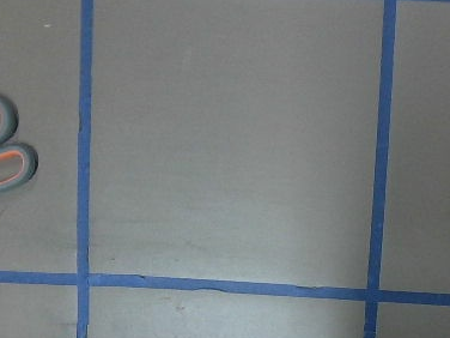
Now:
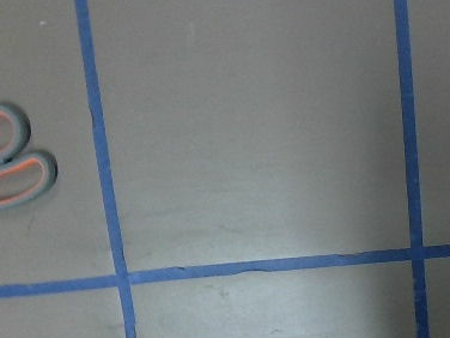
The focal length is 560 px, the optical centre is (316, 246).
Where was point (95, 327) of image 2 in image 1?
[47, 323]
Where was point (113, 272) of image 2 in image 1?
[74, 271]
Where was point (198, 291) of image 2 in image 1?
[155, 302]
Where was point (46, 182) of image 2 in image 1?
[24, 175]
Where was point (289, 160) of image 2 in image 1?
[262, 188]
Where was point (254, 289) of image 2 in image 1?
[210, 307]
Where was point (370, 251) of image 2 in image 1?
[328, 286]
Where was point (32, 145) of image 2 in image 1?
[17, 138]
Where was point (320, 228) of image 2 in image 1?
[282, 257]
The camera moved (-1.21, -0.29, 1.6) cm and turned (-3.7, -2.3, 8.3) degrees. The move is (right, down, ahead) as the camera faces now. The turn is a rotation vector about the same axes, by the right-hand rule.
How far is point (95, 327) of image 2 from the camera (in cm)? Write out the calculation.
In image 1: (47, 323)
Lens distortion: small
With the camera's turn undone = (47, 323) rotated by (3.7, 2.3, -8.3) degrees = (87, 321)
Disparity in x = 87 - 95 = -8 px, too small to triangulate
Depth by eye ≈ 45.4 cm
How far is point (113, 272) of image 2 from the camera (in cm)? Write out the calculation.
In image 1: (74, 271)
Lens distortion: small
With the camera's turn undone = (74, 271) rotated by (3.7, 2.3, -8.3) degrees = (104, 267)
Disparity in x = 104 - 113 = -9 px, too small to triangulate
Depth by eye ≈ 44.6 cm
